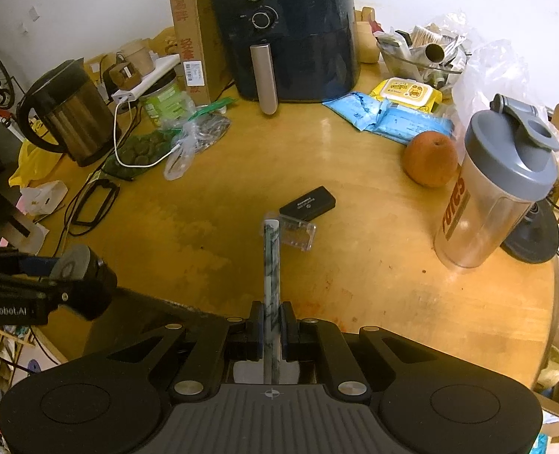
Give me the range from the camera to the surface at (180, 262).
35.4 centimeters

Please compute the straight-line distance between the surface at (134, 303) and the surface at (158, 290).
8.7 centimeters

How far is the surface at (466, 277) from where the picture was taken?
27.3 centimeters

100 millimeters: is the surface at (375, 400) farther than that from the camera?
no

